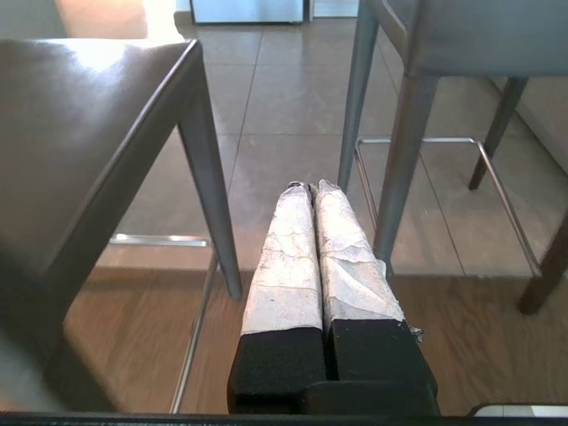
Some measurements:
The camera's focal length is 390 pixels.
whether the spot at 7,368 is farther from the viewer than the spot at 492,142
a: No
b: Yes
a
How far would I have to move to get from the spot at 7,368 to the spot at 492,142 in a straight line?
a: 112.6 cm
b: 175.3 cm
a
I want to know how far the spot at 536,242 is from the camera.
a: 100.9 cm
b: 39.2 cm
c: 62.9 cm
a
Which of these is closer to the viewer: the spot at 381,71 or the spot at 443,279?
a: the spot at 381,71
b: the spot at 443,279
b
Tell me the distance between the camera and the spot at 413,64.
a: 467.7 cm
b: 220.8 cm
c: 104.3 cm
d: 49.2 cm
d
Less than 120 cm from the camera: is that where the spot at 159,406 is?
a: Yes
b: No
a
